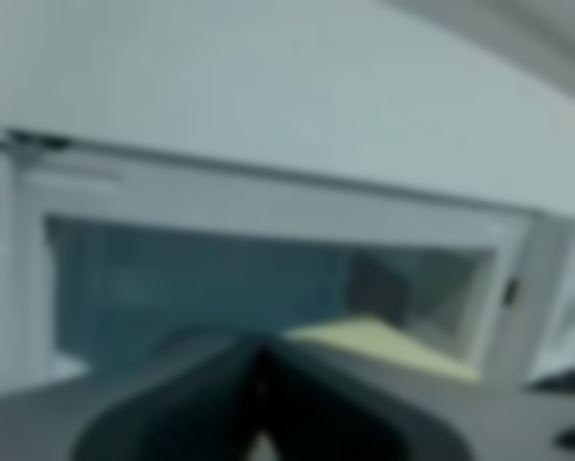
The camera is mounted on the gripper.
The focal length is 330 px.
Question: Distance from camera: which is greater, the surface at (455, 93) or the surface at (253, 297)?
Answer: surface at (455, 93)

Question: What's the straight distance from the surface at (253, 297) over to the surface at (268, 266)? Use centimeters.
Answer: 4.5

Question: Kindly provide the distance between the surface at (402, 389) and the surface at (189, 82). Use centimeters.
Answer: 46.4

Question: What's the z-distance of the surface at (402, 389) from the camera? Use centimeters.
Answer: 7.7

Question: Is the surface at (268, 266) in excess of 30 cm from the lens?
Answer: yes

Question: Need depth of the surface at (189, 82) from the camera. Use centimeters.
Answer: 43.0

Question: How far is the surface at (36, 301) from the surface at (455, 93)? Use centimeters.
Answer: 71.6

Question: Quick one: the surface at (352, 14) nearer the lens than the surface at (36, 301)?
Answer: no

